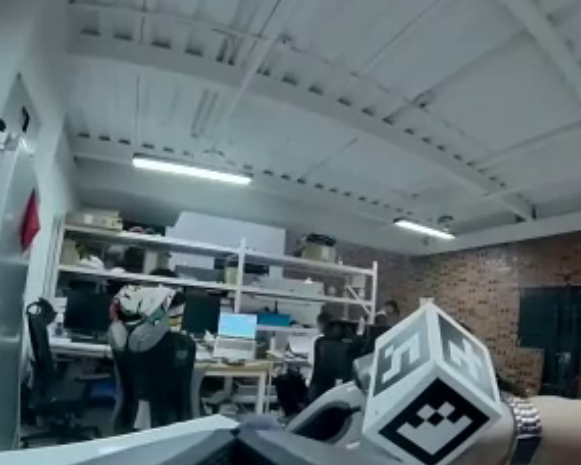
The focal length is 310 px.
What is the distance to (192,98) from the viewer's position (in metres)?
2.54

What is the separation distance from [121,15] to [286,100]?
1291 mm

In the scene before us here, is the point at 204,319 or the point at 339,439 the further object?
the point at 204,319

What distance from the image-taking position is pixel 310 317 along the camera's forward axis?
4.03 metres

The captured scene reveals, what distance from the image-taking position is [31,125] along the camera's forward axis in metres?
1.29

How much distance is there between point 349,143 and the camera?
317.9 cm

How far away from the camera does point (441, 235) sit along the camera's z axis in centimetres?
447.1

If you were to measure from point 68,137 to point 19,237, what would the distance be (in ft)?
9.46

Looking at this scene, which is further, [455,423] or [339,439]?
[339,439]

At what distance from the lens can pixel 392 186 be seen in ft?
13.21

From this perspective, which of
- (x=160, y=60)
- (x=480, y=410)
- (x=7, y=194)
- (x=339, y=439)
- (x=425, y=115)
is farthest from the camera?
(x=425, y=115)

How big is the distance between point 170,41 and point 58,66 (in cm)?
76.7

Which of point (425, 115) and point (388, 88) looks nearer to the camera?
point (388, 88)

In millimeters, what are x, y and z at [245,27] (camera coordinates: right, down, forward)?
(-241, -1332, 1846)

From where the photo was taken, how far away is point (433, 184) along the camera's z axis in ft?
12.57

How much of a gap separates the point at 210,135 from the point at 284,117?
0.81 meters

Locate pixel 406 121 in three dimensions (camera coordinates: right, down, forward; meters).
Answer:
(1.044, -0.998, 2.739)

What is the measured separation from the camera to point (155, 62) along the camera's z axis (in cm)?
188.9

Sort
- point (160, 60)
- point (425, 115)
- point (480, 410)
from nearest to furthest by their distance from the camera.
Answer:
point (480, 410) < point (160, 60) < point (425, 115)

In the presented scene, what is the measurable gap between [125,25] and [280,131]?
1677mm

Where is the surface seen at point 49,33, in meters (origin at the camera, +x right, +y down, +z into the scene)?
(-1.229, -1.157, 1.256)

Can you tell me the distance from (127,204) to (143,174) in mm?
509

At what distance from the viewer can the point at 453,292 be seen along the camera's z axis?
15.972ft
